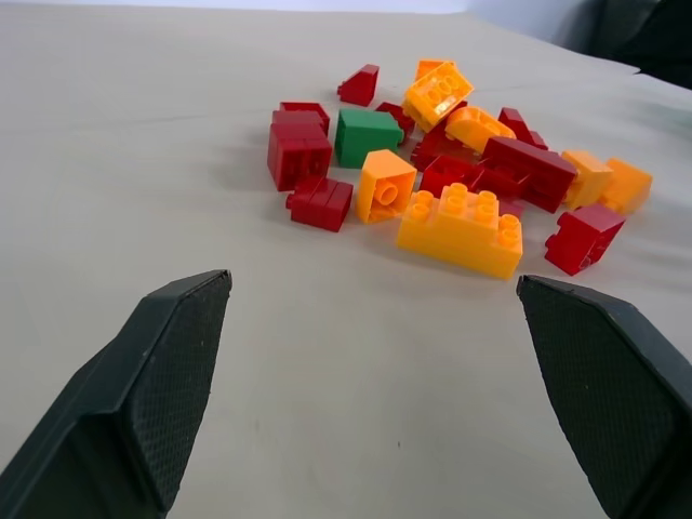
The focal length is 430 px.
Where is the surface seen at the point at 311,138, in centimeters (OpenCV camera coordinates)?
(-1.9, -7.3, 25.4)

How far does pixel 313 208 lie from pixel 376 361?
0.096m

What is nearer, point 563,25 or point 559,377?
point 559,377

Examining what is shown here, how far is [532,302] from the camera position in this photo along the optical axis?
0.097 meters

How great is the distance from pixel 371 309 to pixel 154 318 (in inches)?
4.92

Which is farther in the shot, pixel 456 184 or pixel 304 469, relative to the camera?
pixel 456 184

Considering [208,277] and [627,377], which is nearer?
[627,377]

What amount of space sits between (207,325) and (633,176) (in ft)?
0.980

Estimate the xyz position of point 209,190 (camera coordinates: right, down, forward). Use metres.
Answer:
(-0.078, -0.041, 0.244)

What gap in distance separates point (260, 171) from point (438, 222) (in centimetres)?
12.3

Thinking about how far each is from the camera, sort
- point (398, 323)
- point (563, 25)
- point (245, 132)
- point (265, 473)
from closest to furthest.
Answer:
point (265, 473) → point (398, 323) → point (245, 132) → point (563, 25)

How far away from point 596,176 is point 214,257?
240 millimetres

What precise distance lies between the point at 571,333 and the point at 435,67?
324 mm

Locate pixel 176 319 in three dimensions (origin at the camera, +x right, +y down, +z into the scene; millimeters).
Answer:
(-28, 10, 70)

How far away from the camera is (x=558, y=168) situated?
0.267 meters

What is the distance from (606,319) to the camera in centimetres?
7.1

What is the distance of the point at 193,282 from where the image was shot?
0.087 meters

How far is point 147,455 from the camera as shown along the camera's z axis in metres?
0.061

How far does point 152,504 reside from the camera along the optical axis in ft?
0.214

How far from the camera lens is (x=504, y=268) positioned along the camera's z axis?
0.214 metres

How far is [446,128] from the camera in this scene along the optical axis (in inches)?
12.10

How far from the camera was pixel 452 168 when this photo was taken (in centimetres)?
26.7

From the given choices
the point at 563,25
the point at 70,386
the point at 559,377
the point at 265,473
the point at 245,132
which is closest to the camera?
the point at 70,386
